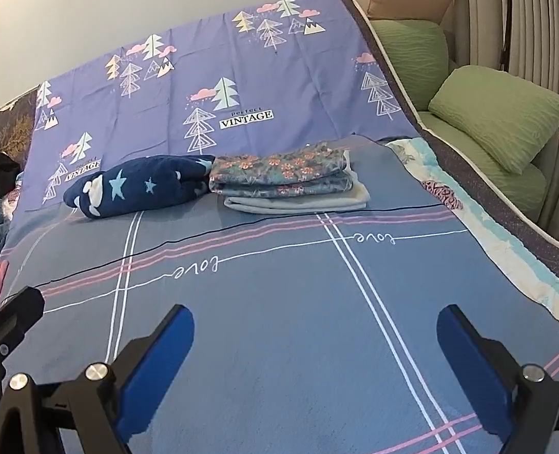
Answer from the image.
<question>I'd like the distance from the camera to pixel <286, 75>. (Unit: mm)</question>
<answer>Around 1000 mm</answer>
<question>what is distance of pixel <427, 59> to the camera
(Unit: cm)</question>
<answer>Around 105.7 cm</answer>
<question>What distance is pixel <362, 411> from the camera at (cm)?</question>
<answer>Around 22.9 cm</answer>
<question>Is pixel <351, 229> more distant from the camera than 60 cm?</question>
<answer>No</answer>
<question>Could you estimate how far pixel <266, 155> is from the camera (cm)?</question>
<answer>Around 86.8 cm</answer>
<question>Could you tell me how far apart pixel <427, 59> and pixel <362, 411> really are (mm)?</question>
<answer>Around 1297 mm</answer>
